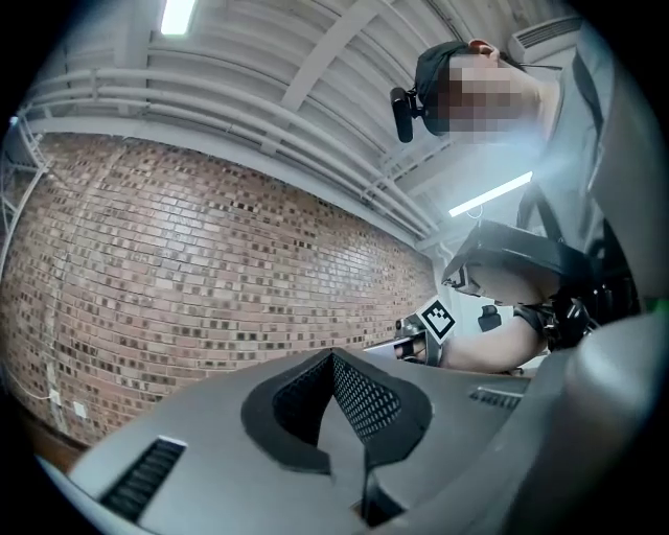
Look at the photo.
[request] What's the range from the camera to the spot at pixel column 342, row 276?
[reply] 1.47m
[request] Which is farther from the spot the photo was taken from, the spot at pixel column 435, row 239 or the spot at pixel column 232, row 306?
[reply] The spot at pixel column 435, row 239
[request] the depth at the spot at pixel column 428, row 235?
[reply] 2.85m
